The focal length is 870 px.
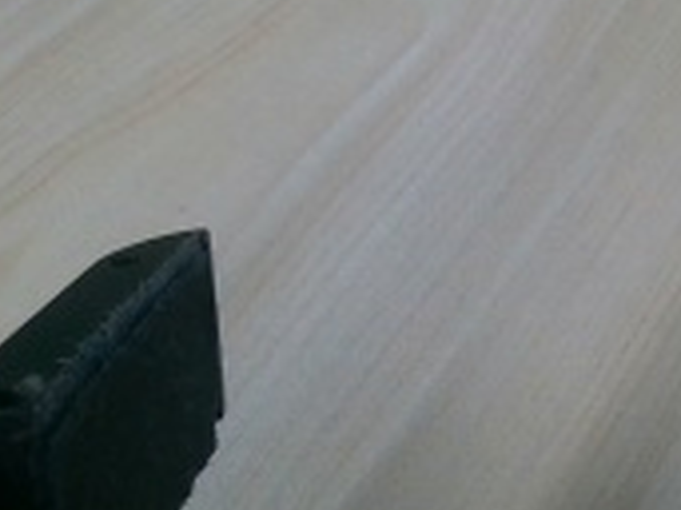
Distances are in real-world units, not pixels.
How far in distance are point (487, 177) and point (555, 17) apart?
0.043 metres

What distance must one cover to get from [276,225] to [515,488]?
6.2 centimetres

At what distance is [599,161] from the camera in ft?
0.517

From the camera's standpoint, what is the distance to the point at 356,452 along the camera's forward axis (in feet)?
0.448

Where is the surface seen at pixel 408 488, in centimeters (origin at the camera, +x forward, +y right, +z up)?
(13.3, 1.1, -3.6)

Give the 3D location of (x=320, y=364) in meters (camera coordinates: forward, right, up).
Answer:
(0.144, -0.003, -0.018)

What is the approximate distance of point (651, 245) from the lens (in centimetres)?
14.8

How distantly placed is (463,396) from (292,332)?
3.0 centimetres

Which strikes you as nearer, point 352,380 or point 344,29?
point 352,380

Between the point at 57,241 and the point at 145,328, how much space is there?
8.6cm

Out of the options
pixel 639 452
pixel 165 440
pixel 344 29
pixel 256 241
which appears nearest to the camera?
pixel 165 440

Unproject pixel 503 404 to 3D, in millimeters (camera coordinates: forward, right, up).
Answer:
(137, 27, -24)

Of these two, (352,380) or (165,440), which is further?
(352,380)

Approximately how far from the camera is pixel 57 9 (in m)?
0.188

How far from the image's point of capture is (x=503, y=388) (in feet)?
0.455

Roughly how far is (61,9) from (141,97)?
0.031 m

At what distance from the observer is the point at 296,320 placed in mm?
148

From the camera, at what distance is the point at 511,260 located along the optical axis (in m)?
0.150

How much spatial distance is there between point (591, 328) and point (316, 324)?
0.046 meters

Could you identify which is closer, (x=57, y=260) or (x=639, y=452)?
(x=639, y=452)

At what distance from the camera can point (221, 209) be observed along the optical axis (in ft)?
0.526

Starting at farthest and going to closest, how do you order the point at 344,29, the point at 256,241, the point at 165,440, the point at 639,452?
the point at 344,29 > the point at 256,241 > the point at 639,452 > the point at 165,440

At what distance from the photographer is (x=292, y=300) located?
0.150 metres
